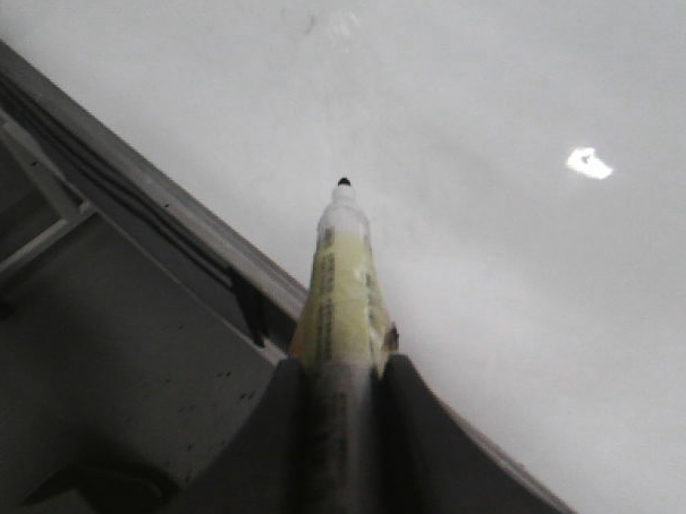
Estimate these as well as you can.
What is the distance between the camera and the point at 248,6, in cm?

The point at 248,6 sits about 28.7 cm away.

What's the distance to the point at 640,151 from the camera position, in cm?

Roughly 21.5 cm from the viewpoint.

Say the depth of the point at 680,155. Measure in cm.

It's roughly 20.9 cm from the lens.

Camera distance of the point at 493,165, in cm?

About 24.5 cm from the camera.

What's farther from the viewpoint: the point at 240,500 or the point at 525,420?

The point at 525,420 is further.

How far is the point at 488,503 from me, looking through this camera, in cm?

Its depth is about 6.6 cm.

